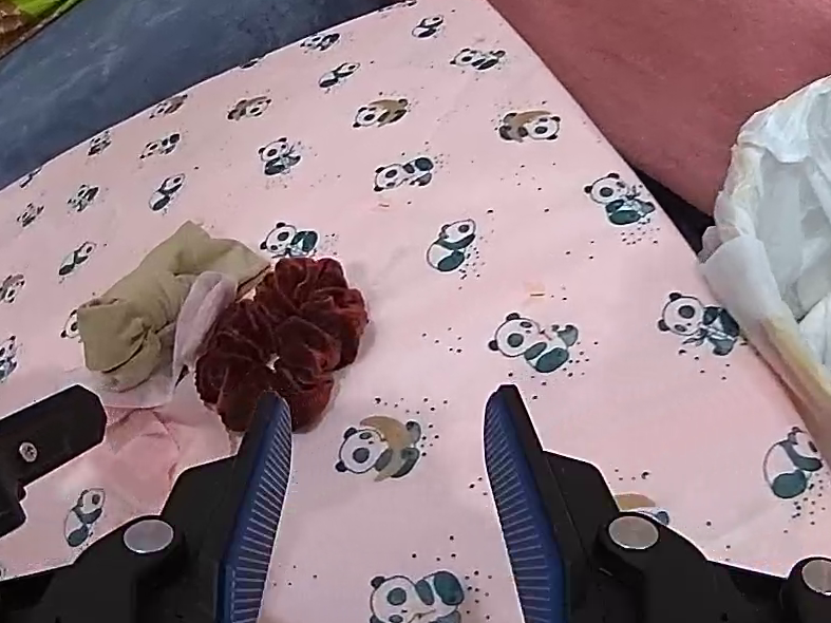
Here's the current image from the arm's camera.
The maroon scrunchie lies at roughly 28 centimetres from the camera.
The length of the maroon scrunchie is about 9 centimetres.
